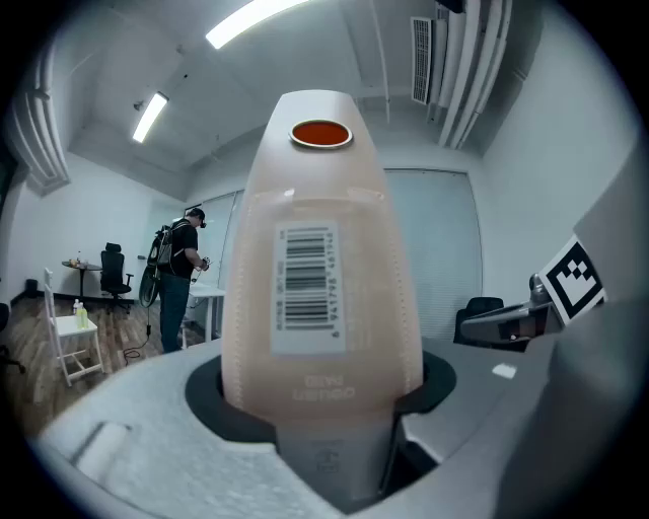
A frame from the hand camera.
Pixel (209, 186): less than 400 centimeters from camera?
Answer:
Yes.
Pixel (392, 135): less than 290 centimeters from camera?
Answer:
Yes.
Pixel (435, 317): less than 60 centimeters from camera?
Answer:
No.
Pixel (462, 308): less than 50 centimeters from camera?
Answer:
No.
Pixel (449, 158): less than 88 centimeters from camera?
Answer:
No.
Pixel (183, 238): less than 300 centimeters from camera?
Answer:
Yes.
